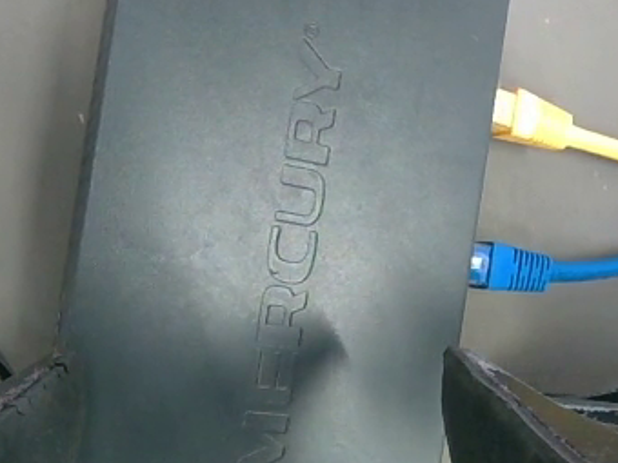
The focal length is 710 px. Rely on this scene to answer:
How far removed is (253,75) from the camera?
166 millimetres

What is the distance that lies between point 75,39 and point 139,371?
0.273 ft

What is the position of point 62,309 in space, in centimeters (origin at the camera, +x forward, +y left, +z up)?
(15.7, 5.6, -1.8)

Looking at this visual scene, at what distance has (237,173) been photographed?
6.48 inches

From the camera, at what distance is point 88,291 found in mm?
147

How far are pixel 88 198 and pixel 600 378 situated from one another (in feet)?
0.578

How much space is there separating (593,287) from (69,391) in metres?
0.171

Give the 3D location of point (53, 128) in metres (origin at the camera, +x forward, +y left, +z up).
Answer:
(0.171, 0.062, 0.025)

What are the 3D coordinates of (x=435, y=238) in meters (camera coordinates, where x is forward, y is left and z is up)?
(0.183, -0.032, -0.002)

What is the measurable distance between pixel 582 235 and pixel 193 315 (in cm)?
13.8

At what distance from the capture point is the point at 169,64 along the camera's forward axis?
0.159 meters

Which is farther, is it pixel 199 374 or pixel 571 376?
pixel 571 376

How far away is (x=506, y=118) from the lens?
204 mm

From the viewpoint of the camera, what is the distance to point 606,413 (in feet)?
0.618

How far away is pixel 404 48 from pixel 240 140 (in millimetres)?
48

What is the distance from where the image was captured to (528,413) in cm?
10.6

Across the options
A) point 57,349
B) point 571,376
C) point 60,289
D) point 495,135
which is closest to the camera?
point 57,349

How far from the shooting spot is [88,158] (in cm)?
15.7

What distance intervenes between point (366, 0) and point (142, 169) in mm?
69

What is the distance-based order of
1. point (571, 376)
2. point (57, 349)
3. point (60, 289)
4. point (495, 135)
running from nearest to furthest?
point (57, 349) < point (60, 289) < point (495, 135) < point (571, 376)

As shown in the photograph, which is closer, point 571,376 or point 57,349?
point 57,349

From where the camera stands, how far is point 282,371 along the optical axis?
0.167 m

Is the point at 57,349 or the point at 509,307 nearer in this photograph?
the point at 57,349
